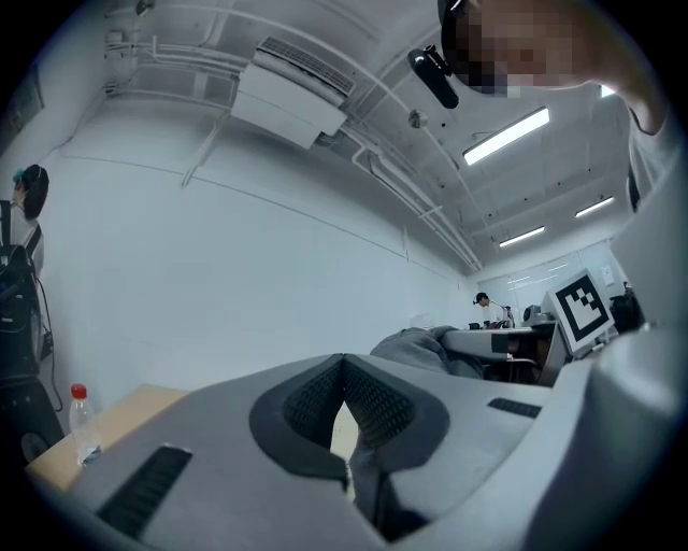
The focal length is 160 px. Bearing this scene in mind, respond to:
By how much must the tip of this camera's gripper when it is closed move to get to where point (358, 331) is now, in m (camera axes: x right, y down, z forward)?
(0.138, 0.488, 1.365)

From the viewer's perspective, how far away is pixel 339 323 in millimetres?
1376

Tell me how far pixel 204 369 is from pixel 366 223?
2.111m

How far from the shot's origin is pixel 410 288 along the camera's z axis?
7.334 feet

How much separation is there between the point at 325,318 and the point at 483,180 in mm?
4084

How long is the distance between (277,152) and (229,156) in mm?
549

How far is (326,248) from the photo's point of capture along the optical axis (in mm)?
1517

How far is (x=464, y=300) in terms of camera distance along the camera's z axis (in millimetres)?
3996

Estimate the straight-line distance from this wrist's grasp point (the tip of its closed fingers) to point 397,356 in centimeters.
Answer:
6.9

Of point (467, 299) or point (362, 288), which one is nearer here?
point (362, 288)

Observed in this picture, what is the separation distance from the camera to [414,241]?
276.6cm

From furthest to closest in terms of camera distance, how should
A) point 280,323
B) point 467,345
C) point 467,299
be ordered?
point 467,299 > point 280,323 > point 467,345

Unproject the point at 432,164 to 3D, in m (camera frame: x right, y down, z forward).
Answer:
(1.670, -2.060, 2.465)

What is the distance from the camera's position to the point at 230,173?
3.628 feet

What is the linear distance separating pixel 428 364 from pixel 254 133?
2318 mm

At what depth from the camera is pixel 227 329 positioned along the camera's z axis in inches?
34.06

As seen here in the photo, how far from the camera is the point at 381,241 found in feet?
6.894

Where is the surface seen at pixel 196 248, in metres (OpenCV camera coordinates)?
(-0.972, -0.175, 0.855)

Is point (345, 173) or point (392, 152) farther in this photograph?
point (345, 173)

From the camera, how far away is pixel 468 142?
6.002 ft

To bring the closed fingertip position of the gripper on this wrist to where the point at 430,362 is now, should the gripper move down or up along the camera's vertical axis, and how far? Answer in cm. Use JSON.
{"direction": "down", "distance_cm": 3.6}

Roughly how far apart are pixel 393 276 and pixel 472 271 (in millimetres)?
4501

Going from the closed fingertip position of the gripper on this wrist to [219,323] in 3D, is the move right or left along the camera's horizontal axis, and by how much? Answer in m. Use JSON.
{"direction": "left", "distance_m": 0.774}

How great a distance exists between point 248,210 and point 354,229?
3.676ft

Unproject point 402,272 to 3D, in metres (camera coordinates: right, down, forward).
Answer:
(0.844, -0.024, 2.223)

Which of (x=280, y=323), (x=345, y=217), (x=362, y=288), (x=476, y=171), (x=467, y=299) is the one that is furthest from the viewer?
(x=467, y=299)
